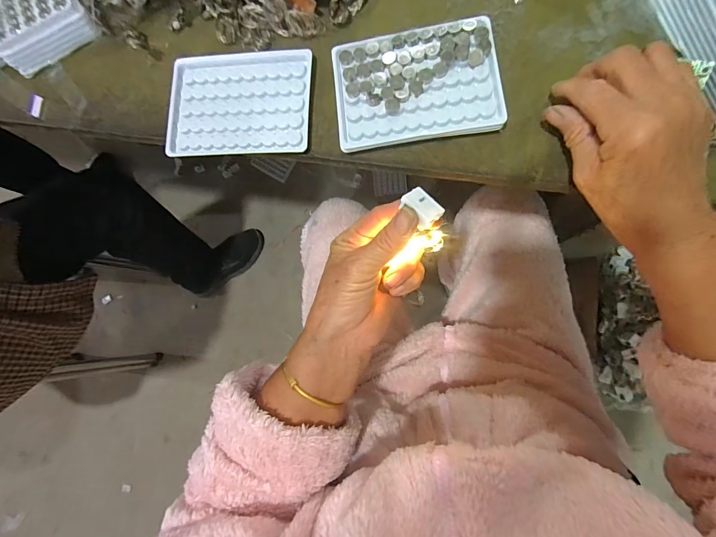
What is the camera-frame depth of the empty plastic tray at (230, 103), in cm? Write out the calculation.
Opposite edges: (169, 103), (310, 103)
True size across the line of sight: about 12.6 cm
Size in the image = 310 - 169 = 141 px
Focal length: about 360 px
Distance = focal length * true size / size in the image = 360 * 12.6 / 141 = 32.2 cm
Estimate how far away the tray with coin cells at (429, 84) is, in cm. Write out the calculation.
Opposite edges: (335, 98), (499, 70)
True size across the line of sight: about 13.7 cm
Size in the image = sqrt((499 - 335)^2 + (98 - 70)^2) = 166 px
Distance = focal length * true size / size in the image = 360 * 13.7 / 166 = 29.7 cm
